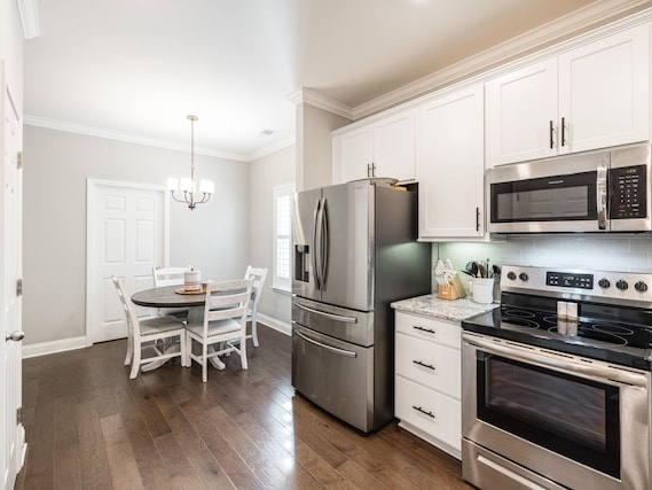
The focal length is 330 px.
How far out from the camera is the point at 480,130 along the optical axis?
2200 millimetres

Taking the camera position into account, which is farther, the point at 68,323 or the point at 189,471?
the point at 68,323

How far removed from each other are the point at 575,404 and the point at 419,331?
35.7 inches

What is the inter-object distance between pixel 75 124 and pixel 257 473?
452cm

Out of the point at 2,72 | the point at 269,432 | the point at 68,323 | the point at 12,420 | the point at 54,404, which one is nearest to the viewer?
the point at 2,72

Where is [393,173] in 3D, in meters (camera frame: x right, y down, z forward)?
(0.57, -0.59, 2.75)

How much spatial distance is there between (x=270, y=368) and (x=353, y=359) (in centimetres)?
151

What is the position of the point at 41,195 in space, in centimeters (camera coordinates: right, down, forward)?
(-336, -58, 406)

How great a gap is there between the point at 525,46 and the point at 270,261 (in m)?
4.06

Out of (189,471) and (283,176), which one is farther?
(283,176)

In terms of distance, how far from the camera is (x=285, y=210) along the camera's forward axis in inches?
197

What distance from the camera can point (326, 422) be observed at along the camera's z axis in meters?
2.55

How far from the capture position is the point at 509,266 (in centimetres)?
220

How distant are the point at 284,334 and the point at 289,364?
1136 millimetres

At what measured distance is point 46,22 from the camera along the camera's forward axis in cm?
228

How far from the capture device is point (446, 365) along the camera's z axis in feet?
6.82

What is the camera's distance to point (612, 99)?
5.55ft

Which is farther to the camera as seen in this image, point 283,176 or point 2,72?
point 283,176

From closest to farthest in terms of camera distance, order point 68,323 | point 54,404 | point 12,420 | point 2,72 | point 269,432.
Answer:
point 2,72, point 12,420, point 269,432, point 54,404, point 68,323

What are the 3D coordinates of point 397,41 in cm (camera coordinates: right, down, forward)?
(52, -147, 240)

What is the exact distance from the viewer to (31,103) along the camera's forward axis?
365cm

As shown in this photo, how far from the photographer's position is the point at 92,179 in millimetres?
4376

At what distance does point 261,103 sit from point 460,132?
2183 millimetres
